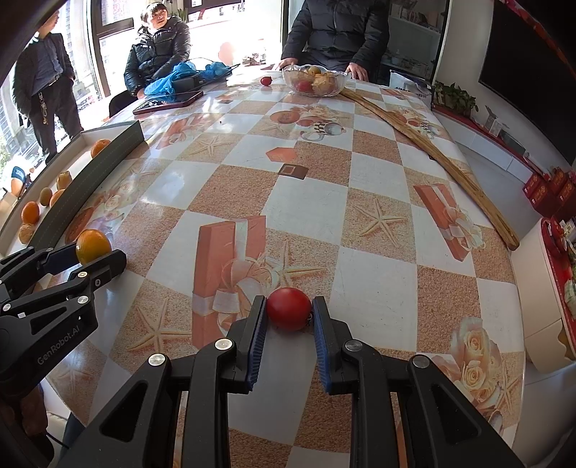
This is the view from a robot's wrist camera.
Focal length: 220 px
- greater camera distance (the long wooden stick at (442, 160), the red tomato at (289, 308)): The long wooden stick.
- greater camera distance (point (117, 307), point (312, 209)): Point (312, 209).
- greater camera distance (point (314, 95), point (292, 220)): Point (314, 95).
- greater camera distance (point (455, 178), point (136, 228)): Point (455, 178).
